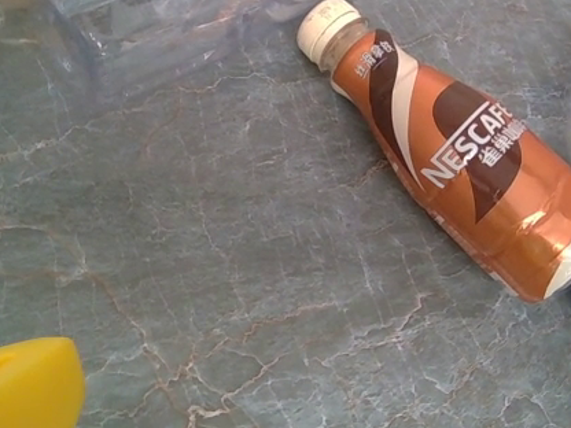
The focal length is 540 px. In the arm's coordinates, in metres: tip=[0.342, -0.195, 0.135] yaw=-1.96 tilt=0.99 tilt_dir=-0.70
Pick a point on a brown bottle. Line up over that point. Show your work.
Brown bottle: at (508, 199)
Going straight down, the gripper lands at: (212, 403)
Offset right in the image ≈ 0.098 m
Offset up in the image ≈ 0.073 m
Image right, in the arm's axes = (cos(yaw), sin(yaw)) = (cos(-1.96), sin(-1.96)) = (-0.379, -0.925)
Image up, in the arm's axes = (-sin(yaw), cos(yaw)) = (0.925, -0.379)
Move = offset right × image right + offset up × image up = 0.098 × (-0.379, -0.925) + 0.073 × (0.925, -0.379) = (0.030, -0.118) m
New position = tip + move = (0.342, -0.195) + (0.030, -0.118) = (0.372, -0.313) m
Distance to move = √(0.030² + (-0.118)²) = 0.122 m
Lined up to begin with (within 0.02 m)? 0.122 ≥ 0.02, so no
